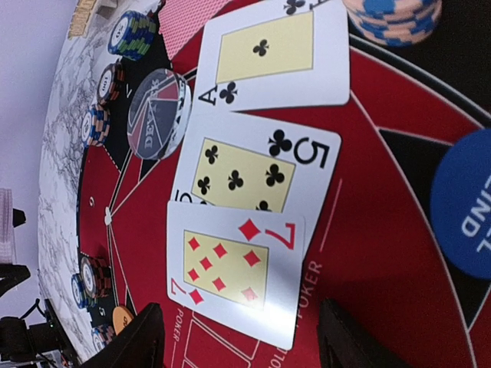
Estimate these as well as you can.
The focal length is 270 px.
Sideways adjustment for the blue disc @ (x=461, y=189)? That's 70 millimeters right.
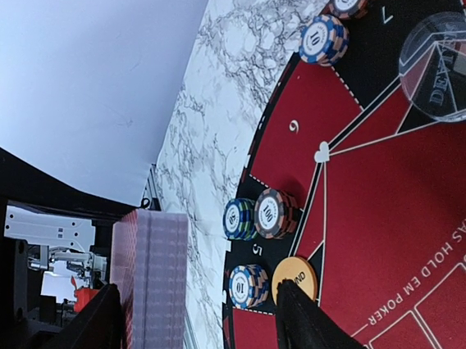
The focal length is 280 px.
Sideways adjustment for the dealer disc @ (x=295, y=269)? That's 73 millimeters right.
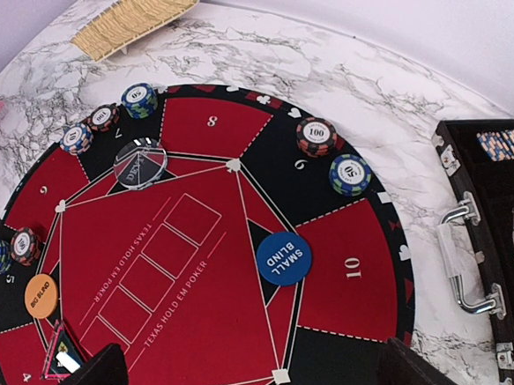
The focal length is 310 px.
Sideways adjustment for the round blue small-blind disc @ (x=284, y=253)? That's 29 millimeters right.
